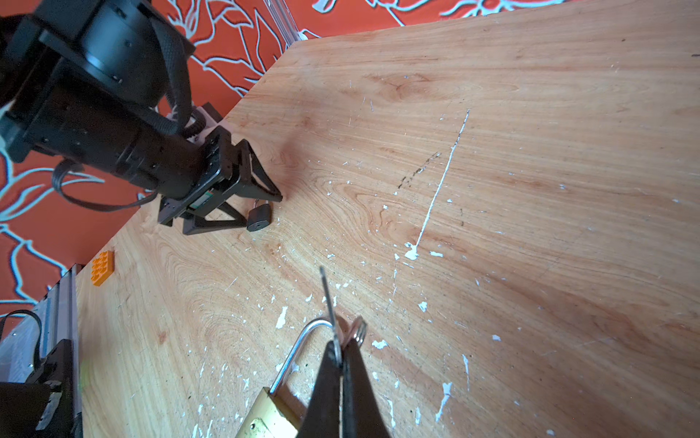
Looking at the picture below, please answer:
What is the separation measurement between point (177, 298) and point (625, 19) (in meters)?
0.596

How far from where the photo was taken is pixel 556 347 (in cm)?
15.2

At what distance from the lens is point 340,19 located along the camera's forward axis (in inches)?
21.97

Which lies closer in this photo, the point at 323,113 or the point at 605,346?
the point at 605,346

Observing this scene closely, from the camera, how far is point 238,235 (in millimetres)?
341

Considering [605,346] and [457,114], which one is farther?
[457,114]

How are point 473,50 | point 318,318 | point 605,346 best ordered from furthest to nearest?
point 473,50 > point 318,318 > point 605,346

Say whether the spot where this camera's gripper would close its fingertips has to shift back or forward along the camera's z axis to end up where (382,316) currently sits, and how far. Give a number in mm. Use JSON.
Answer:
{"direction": "forward", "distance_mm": 111}

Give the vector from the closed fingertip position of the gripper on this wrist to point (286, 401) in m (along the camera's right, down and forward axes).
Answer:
(-0.044, 0.096, 0.108)

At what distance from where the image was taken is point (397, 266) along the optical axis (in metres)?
0.222

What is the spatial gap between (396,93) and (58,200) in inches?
25.99

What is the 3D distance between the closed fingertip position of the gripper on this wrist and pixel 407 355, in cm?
11.4

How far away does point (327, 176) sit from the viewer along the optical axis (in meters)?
0.326

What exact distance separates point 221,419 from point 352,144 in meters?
0.310

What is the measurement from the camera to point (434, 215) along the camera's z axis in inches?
9.15

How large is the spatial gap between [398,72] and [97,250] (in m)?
0.706

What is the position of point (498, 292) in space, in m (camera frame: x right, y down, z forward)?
(0.115, 0.056, 0.179)

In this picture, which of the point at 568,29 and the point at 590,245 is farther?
the point at 568,29

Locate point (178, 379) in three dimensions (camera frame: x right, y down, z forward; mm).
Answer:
(-172, 166, 258)

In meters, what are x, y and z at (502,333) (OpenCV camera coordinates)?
(0.110, 0.078, 0.167)

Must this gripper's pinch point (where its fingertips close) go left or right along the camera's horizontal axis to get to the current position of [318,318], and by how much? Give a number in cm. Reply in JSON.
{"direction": "left", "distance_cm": 2.1}

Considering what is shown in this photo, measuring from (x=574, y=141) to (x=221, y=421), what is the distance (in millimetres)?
384

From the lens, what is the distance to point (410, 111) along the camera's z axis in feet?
1.059

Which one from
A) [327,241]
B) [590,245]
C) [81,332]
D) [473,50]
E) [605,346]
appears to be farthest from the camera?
[81,332]

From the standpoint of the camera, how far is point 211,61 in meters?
0.588

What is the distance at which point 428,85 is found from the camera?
33.4 cm

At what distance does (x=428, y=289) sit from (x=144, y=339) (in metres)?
0.352
